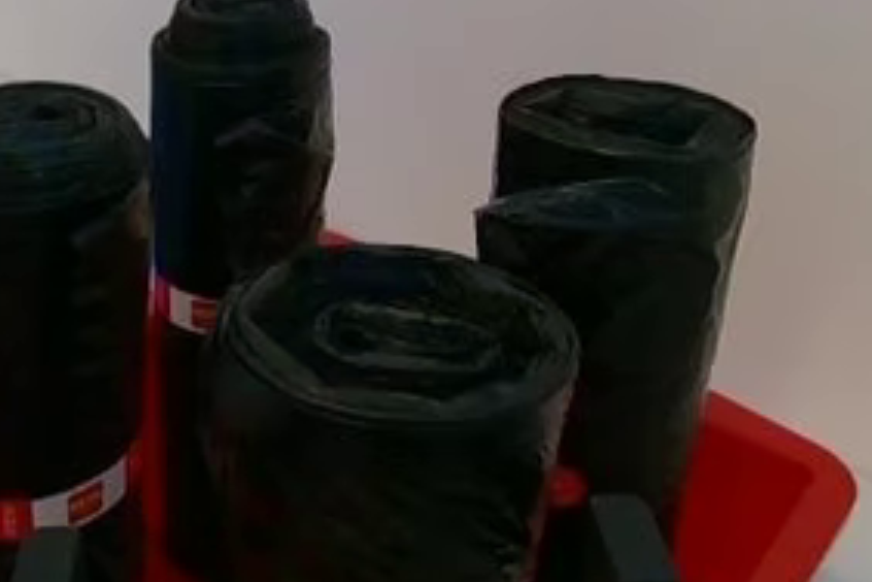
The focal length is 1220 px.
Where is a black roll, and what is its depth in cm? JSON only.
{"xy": [388, 496], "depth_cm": 15.5}
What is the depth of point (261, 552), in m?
0.17
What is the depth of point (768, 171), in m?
0.37
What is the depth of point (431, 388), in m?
0.16
